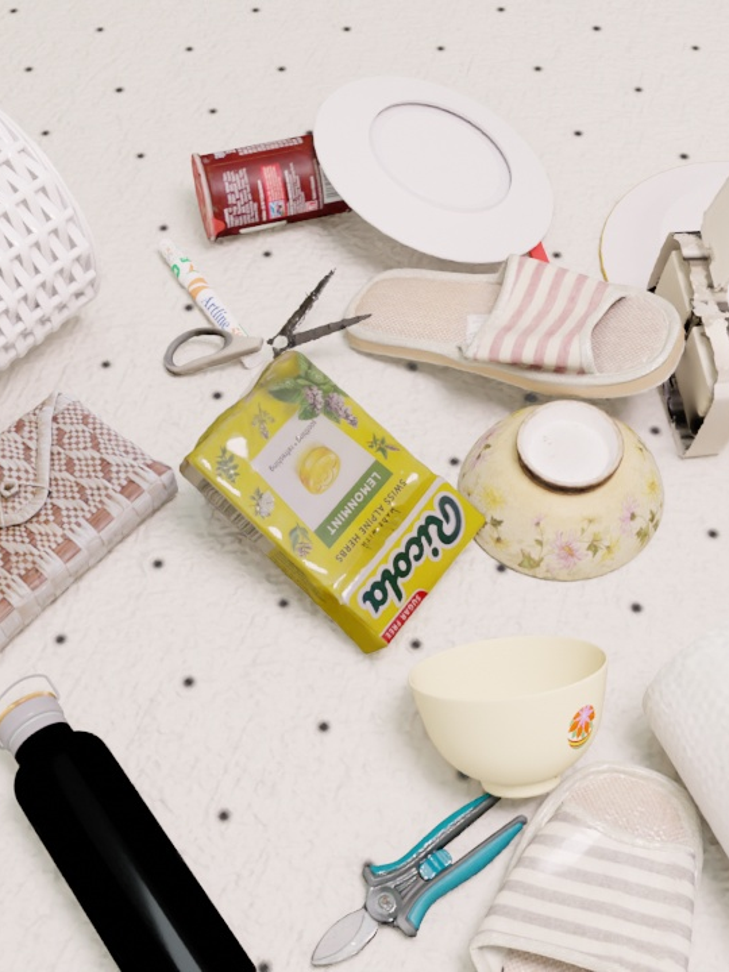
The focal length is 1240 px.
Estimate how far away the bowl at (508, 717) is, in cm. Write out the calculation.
Edges: (408, 684), (606, 684)
Physical span across the line of sight ≈ 11.8 cm
Apparent span = 606 - 408 = 198 px
Distance = focal length · physical span / apparent span = 1240 · 11.8 / 198 = 73.9 cm
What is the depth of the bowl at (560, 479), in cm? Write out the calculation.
Edges: (457, 487), (663, 488)
Physical span across the line of sight ≈ 14.2 cm
Apparent span = √((663 - 457)² + (488 - 487)²) = 206 px
Distance = focal length · physical span / apparent span = 1240 · 14.2 / 206 = 85.5 cm
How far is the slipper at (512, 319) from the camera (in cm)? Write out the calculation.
Edges: (363, 287), (679, 362)
Physical span across the line of sight ≈ 23.4 cm
Apparent span = √((679 - 363)² + (362 - 287)²) = 325 px
Distance = focal length · physical span / apparent span = 1240 · 23.4 / 325 = 89.3 cm
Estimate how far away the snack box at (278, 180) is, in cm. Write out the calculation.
Edges: (198, 207), (327, 179)
Physical span across the line of sight ≈ 10.8 cm
Apparent span = √((327 - 198)² + (207 - 179)²) = 132 px
Distance = focal length · physical span / apparent span = 1240 · 10.8 / 132 = 101.5 cm
